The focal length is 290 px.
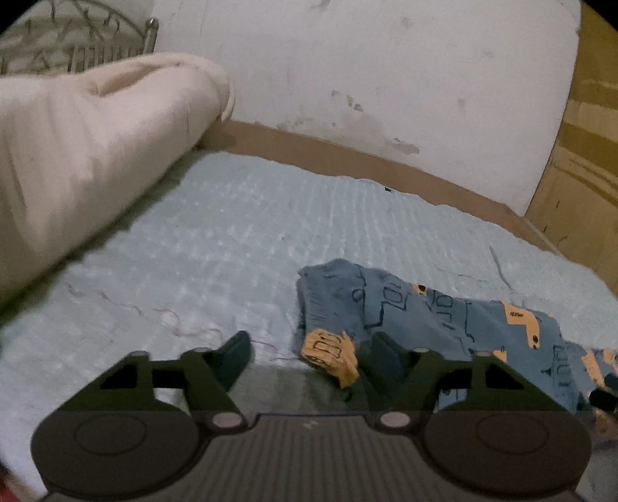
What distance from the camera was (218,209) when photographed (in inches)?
14.27

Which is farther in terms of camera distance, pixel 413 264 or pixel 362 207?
pixel 362 207

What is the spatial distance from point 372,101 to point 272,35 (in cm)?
59.8

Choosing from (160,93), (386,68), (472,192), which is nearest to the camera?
(160,93)

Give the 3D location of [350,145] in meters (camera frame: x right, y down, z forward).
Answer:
(0.181, -0.603, 1.312)

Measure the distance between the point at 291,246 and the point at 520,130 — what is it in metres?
1.515

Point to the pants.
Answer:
(443, 320)

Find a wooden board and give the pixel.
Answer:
[579, 154]

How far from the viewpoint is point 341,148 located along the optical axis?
1.208m

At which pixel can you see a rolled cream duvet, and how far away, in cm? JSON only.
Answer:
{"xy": [96, 154], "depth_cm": 20.2}

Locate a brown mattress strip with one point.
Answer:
(347, 158)

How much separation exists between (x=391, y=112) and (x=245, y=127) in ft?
2.273

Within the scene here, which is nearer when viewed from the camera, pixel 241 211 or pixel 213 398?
pixel 213 398

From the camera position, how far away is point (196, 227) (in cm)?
31.7

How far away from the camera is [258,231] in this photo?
1.112 feet

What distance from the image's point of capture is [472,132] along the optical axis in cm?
116.0

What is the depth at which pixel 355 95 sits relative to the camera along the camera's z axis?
1.175m

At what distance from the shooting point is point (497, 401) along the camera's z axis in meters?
0.059

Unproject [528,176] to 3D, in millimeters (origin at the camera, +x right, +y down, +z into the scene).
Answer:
(1192, -508, 1201)

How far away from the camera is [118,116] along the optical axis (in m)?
0.242

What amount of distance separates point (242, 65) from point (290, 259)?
4.416 ft
